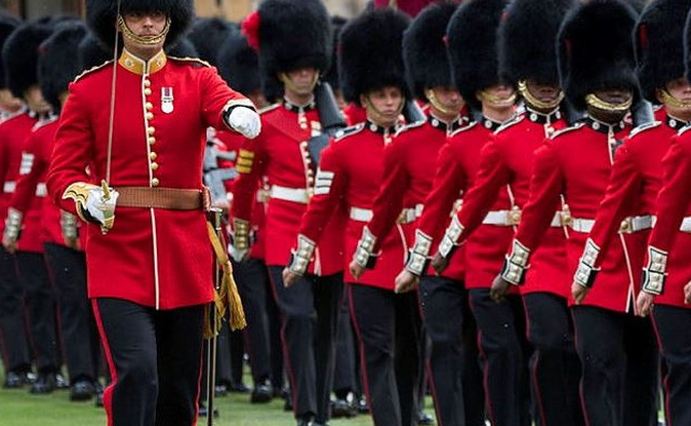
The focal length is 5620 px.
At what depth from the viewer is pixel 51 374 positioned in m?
25.8

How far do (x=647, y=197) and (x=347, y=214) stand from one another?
11.7 feet

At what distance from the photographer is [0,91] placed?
86.9 feet

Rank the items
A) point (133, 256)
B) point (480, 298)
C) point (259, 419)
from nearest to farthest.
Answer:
1. point (133, 256)
2. point (480, 298)
3. point (259, 419)

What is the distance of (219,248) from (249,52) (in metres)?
11.1

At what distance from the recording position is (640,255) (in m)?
17.5

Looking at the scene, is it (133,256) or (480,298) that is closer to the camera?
(133,256)

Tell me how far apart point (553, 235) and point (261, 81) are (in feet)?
21.7

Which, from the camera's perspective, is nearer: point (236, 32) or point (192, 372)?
point (192, 372)

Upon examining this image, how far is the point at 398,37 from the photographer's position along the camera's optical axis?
21.5 m

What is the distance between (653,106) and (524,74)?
510mm

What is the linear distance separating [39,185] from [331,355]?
4316mm

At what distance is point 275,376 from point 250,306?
1.52 ft

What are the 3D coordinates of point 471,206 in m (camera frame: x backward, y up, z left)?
(-18.53, 0.02, -0.41)

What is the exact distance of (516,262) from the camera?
18.0m

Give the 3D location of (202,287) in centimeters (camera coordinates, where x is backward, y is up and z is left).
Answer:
(-1475, -20, 38)

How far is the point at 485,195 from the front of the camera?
18.5 m

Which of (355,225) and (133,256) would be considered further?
(355,225)

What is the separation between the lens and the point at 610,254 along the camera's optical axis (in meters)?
17.6

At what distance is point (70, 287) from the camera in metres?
24.6

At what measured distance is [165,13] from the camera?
1516 cm

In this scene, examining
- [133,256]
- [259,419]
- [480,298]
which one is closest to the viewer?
[133,256]

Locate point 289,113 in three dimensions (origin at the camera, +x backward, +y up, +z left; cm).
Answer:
(-2219, 39, 22)
